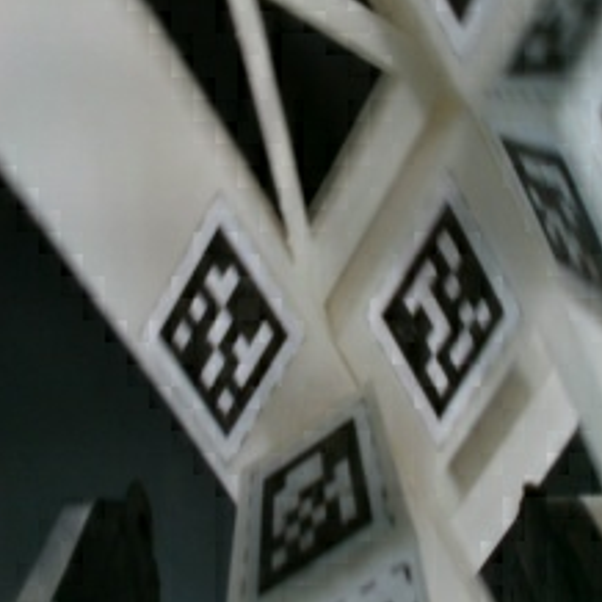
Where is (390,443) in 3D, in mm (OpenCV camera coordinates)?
(22, 19, 105)

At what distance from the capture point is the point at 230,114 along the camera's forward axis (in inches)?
7.06

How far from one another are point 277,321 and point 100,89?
4.5 cm

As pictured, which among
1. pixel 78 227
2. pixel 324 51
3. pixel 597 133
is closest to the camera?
pixel 597 133

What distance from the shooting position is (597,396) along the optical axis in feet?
0.357

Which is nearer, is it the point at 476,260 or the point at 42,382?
the point at 476,260

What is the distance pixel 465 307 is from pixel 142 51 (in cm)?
7.7

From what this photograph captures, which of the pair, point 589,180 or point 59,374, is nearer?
point 589,180

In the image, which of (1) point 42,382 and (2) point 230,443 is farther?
(1) point 42,382

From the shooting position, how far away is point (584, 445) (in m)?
0.217

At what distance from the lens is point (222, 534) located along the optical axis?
211mm

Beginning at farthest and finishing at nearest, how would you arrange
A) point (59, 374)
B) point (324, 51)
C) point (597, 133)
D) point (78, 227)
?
1. point (59, 374)
2. point (324, 51)
3. point (78, 227)
4. point (597, 133)

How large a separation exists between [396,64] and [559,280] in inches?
1.82

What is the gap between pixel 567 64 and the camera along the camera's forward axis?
2.67 inches

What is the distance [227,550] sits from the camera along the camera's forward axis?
213mm

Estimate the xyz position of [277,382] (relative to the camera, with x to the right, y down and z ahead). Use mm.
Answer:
(-5, 11, 100)

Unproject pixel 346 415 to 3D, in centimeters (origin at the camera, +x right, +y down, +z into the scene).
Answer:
(1.0, 1.4, 9.3)

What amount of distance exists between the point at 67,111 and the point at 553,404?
189 millimetres

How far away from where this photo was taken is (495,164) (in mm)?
96

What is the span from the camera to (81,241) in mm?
93

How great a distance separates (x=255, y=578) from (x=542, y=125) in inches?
2.51

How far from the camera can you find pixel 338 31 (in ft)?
0.326
